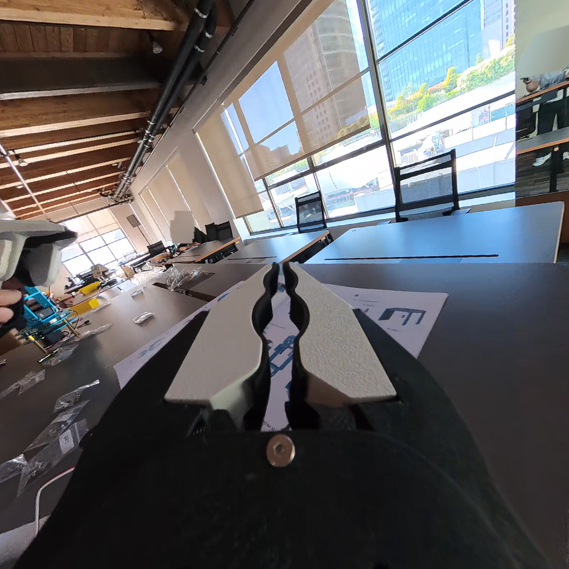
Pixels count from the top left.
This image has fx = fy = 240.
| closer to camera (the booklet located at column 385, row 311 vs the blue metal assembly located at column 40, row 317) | the booklet |
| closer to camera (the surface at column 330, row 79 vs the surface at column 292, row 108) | the surface at column 330, row 79 |
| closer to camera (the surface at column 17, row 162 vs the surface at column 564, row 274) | the surface at column 564, row 274 |
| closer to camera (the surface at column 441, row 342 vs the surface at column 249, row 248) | the surface at column 441, row 342 |
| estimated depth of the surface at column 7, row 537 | 0.174 metres |
